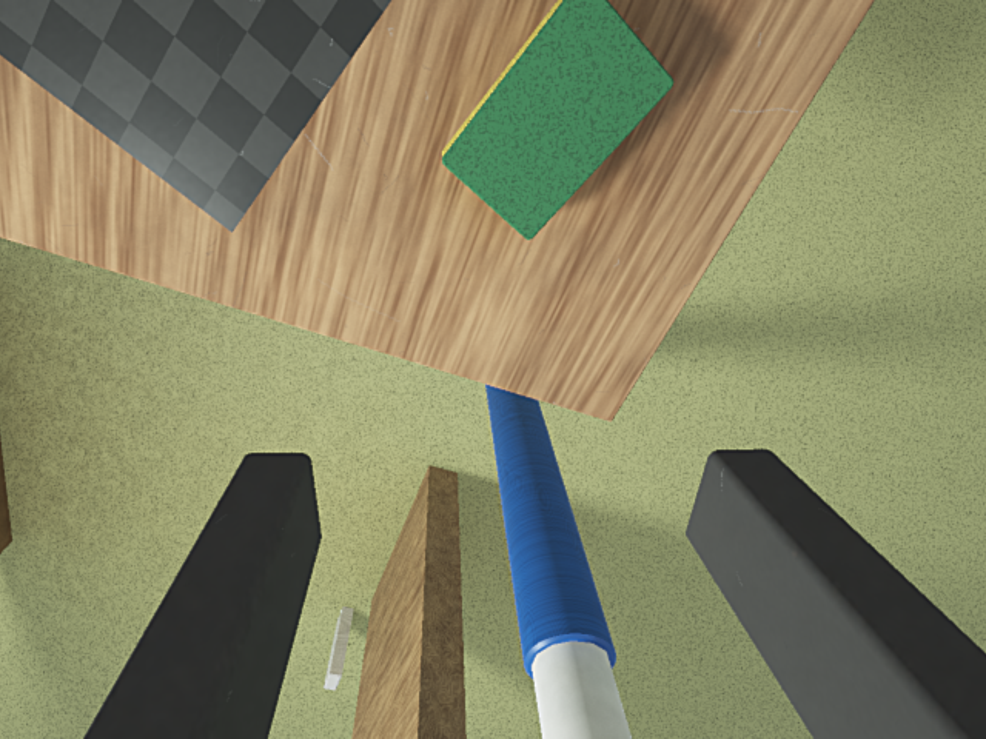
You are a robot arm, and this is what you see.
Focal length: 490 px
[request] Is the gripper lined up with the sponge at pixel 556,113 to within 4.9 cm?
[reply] No.
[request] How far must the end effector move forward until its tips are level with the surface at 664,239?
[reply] Approximately 23.5 cm.
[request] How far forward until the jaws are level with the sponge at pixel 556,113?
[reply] Approximately 19.7 cm.
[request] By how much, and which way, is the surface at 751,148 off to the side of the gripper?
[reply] 16.6 cm to the right.
